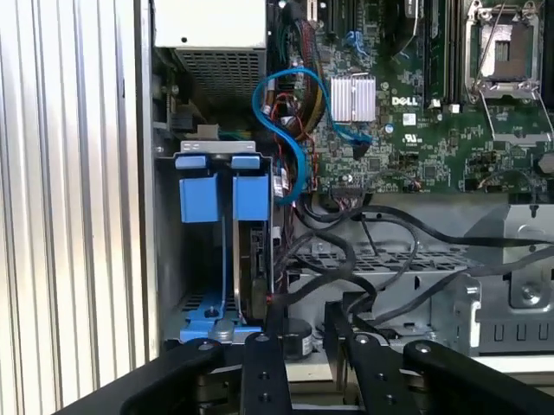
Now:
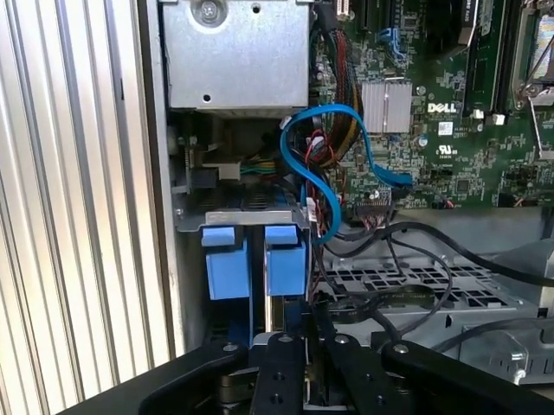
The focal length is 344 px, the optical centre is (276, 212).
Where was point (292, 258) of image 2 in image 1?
[256, 185]
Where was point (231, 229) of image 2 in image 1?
[203, 157]
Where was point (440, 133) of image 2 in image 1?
[404, 123]
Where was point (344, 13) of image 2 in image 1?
[314, 19]
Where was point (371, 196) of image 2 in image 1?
[345, 179]
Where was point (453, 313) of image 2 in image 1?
[420, 274]
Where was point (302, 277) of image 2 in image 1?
[266, 205]
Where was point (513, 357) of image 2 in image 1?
[469, 290]
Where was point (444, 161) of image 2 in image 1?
[411, 148]
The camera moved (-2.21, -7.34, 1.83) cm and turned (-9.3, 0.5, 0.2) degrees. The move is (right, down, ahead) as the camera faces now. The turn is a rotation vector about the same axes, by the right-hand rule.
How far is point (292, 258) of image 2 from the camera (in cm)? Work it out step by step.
In image 1: (256, 185)
Lens distortion: small
Corrected for the turn = (256, 185) rotated by (9.3, -0.5, -0.2) degrees = (252, 128)
Disparity in y = 128 - 258 = -130 px
Pixels from centre = 128 - 212 = -84 px
Depth = (focal length * move down - pixels from centre * move ahead) / disparity = (344 * (-7.34) - (-84) * 1.83) / (-130) = (-2524.96 - (-153.72)) / (-130) = -2371.24 / (-130) = 18.2 cm
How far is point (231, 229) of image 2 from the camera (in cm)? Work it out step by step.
In image 1: (203, 157)
Lens distortion: small
Corrected for the turn = (203, 157) rotated by (9.3, -0.5, -0.2) degrees = (197, 98)
Disparity in y = 98 - 229 = -131 px
Pixels from centre = 98 - 212 = -114 px
Depth = (focal length * move down - pixels from centre * move ahead) / disparity = (344 * (-7.34) - (-114) * 1.83) / (-131) = (-2524.96 - (-208.62)) / (-131) = -2316.34 / (-131) = 17.7 cm
